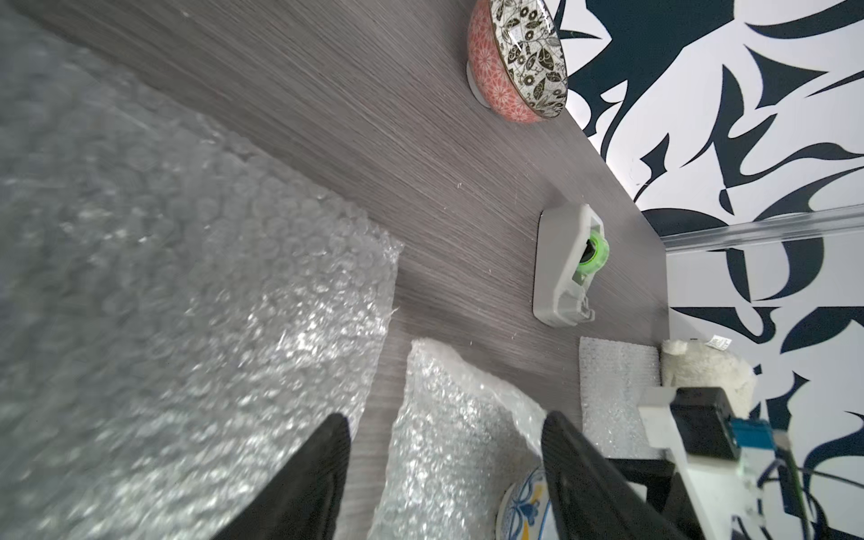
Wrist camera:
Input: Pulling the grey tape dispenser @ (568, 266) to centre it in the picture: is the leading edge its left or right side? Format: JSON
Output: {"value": "left"}
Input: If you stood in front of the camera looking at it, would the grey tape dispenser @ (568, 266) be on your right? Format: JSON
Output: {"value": "no"}
